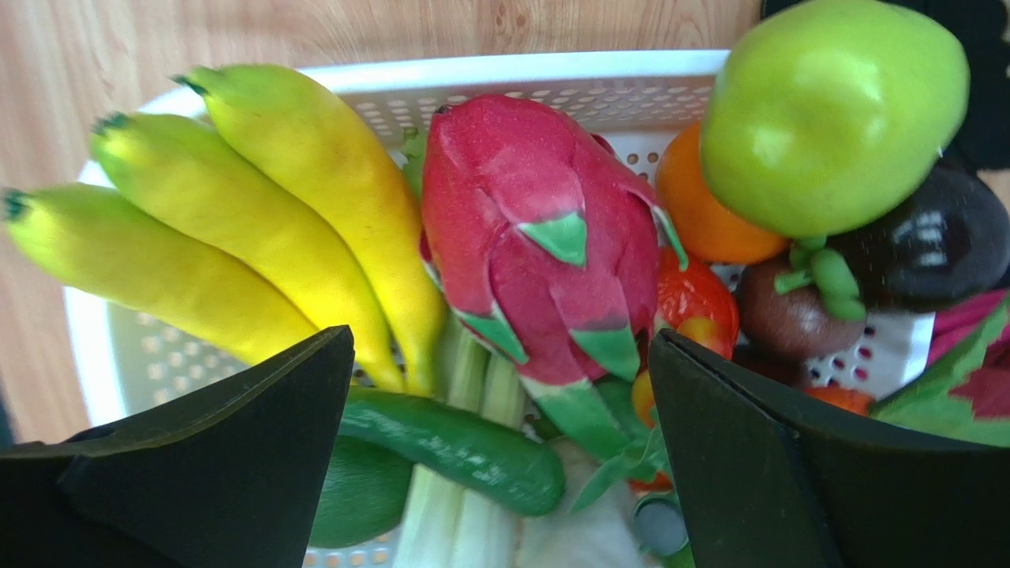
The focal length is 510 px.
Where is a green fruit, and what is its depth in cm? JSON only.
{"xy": [830, 112], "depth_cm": 14.5}
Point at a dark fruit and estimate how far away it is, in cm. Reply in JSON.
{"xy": [937, 242], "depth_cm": 18.1}
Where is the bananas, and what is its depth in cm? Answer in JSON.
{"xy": [237, 226], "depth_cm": 16.6}
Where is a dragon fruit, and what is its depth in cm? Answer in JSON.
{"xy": [540, 237], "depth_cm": 16.7}
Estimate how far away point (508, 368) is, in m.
0.249
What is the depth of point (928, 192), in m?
0.182
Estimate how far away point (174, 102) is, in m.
0.165
